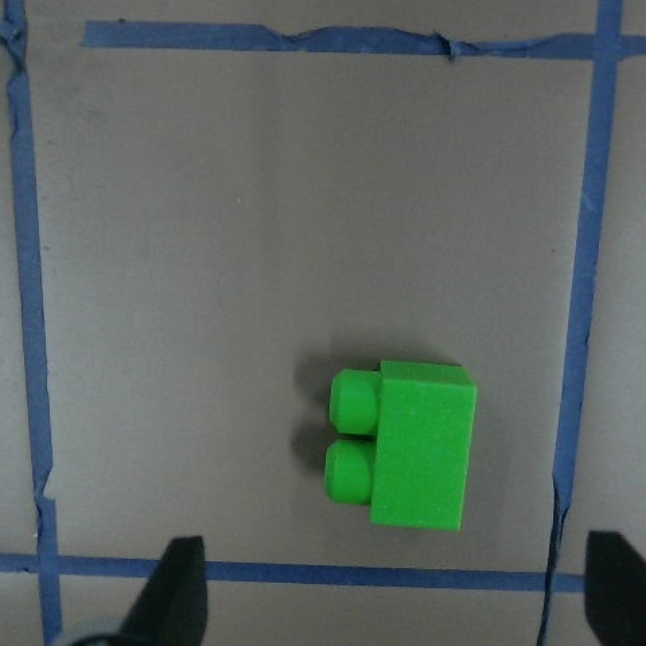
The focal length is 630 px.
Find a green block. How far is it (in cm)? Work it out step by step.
Location: (407, 446)
Edge pixels: (392, 525), (406, 361)
Size in pixels = sqrt((406 - 392)**2 + (525 - 361)**2) = 165 px
True size ~ 6.8 cm
Distance from the camera = focal length * true size / size in pixels = 630 * 6.8 / 165 = 26.0 cm
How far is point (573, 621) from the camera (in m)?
0.305
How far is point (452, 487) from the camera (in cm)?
25.3
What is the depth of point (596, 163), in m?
0.259
